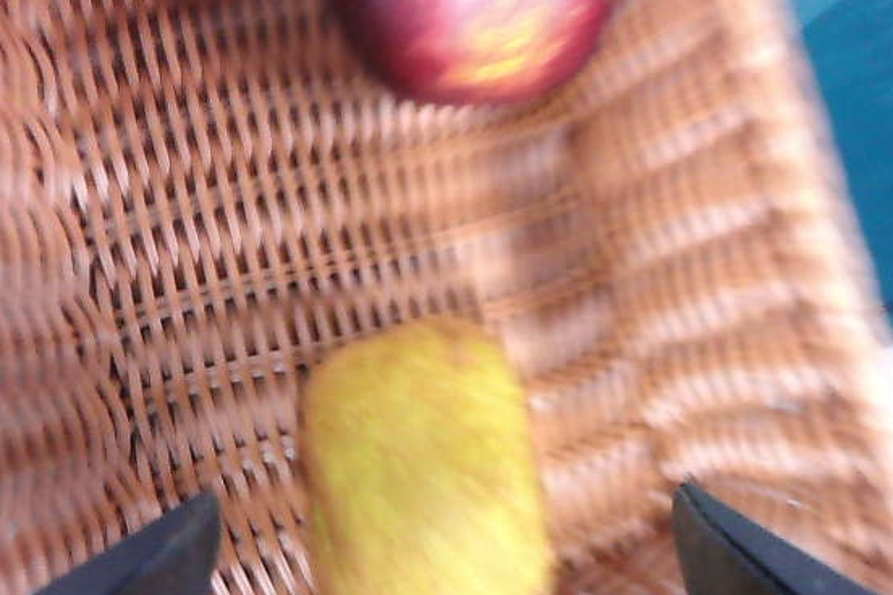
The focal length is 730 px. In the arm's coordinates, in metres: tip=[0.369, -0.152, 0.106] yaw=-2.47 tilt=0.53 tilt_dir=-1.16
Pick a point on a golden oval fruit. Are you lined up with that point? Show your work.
Golden oval fruit: at (424, 485)
Going straight down, the gripper lands at: (441, 501)
Offset right in the image ~ -0.003 m
Offset up in the image ~ 0.002 m
Image right, in the arm's axes = (cos(yaw), sin(yaw)) = (cos(-2.47), sin(-2.47)) = (-0.783, -0.622)
Image up, in the arm's axes = (-sin(yaw), cos(yaw)) = (0.622, -0.783)
Move = offset right * image right + offset up * image up = -0.003 * (-0.783, -0.622) + 0.002 * (0.622, -0.783) = (0.004, 0.000) m
Target = tip + move = (0.369, -0.152) + (0.004, 0.000) = (0.373, -0.152) m
Length of the move = sqrt(0.004**2 + 0.000**2) = 0.004 m
Lined up (within 0.02 m)? 0.004 < 0.02, so yes
